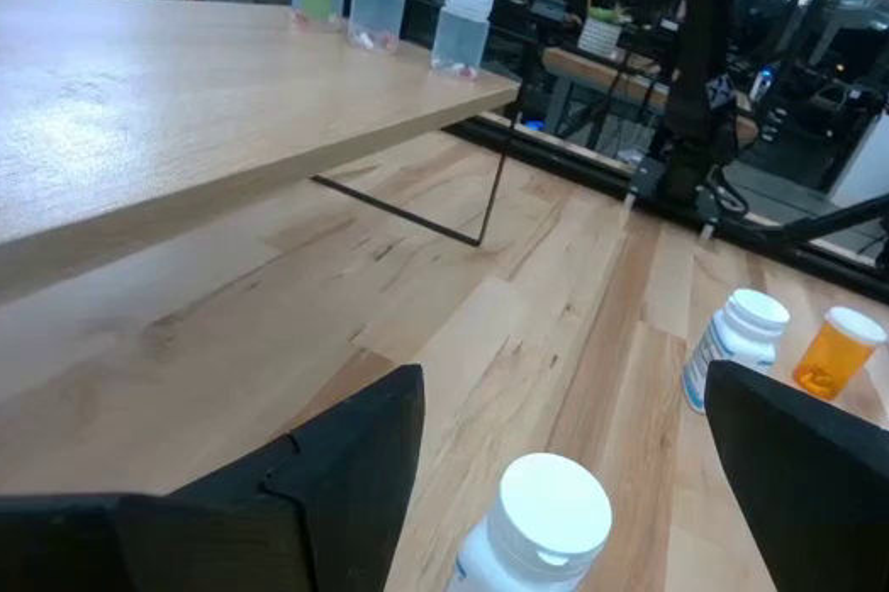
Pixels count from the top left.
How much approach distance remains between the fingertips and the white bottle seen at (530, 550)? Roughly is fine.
0.03 m forward.

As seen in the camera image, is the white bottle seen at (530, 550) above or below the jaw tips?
The white bottle seen at (530, 550) appears below the jaw tips in the camera image.

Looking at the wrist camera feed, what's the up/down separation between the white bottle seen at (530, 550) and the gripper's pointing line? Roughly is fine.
Roughly 0.07 m down.

